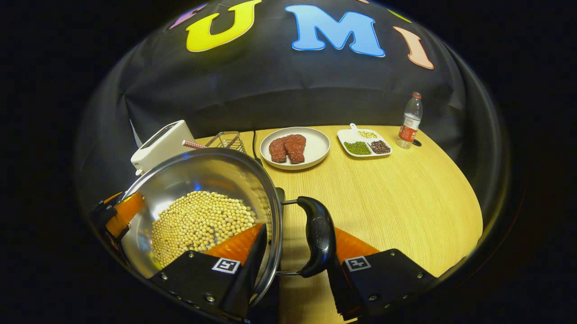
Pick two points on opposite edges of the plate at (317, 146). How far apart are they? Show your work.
Real size ~ 19.9 cm
Edges: (260, 148), (329, 148)
Size in pixels = 329 - 260 = 69 px
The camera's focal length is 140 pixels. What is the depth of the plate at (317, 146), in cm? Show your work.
Depth = focal length * real size / size in pixels = 140 * 19.9 / 69 = 40.4 cm
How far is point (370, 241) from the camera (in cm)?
19.8
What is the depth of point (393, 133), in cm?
45.3
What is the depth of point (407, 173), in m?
0.299
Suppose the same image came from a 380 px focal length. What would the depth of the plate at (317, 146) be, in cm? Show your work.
Depth = focal length * real size / size in pixels = 380 * 19.9 / 69 = 109.6 cm
